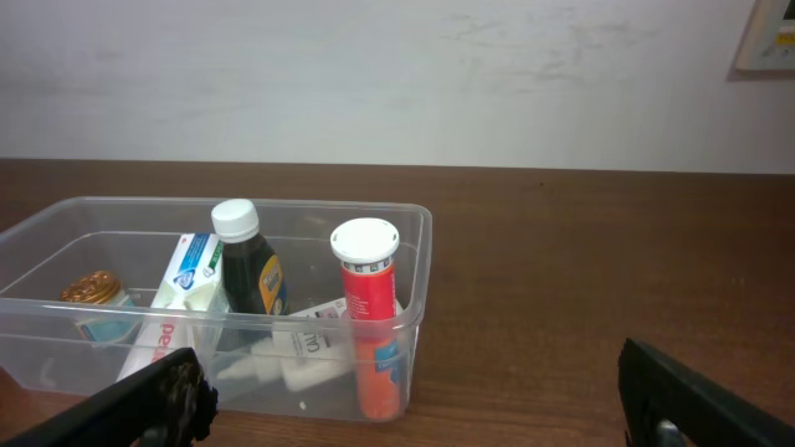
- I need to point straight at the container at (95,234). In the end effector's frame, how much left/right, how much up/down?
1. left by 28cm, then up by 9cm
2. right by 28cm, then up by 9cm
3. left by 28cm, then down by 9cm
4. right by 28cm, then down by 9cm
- 3. left by 28cm, then down by 9cm
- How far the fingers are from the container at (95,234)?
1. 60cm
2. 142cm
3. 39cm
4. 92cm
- 3. 39cm
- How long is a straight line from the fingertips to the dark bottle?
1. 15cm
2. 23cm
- 2. 23cm
